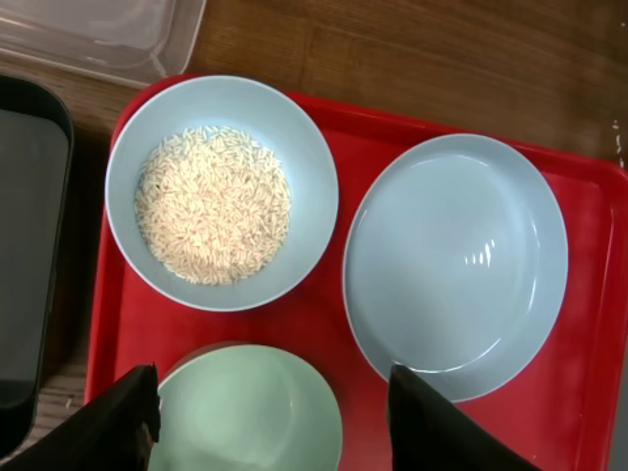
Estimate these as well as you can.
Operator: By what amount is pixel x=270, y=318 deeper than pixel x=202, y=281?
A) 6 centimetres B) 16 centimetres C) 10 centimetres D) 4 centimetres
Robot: D)
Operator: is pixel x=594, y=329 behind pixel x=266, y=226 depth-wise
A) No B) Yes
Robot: B)
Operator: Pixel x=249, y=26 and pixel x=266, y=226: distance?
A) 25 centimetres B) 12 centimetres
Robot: B)
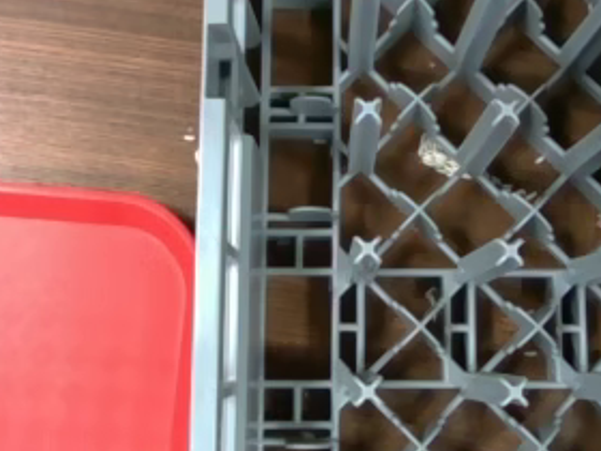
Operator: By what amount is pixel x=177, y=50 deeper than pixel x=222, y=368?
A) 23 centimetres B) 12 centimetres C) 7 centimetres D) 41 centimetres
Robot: B)
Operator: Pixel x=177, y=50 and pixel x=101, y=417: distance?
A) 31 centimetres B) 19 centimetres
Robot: B)
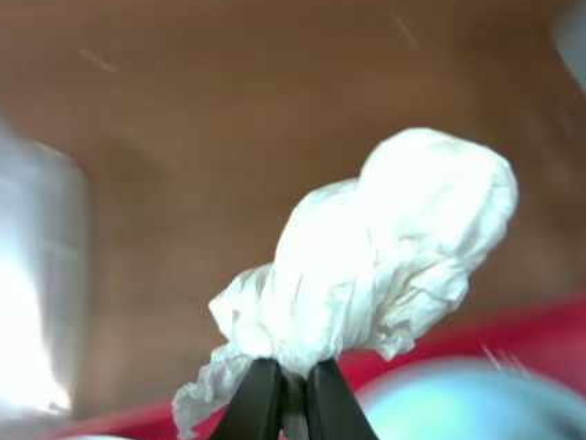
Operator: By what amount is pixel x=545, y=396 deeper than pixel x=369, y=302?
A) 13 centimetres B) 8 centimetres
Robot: A)
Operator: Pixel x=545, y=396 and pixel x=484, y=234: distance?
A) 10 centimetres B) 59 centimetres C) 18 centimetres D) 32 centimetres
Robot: C)
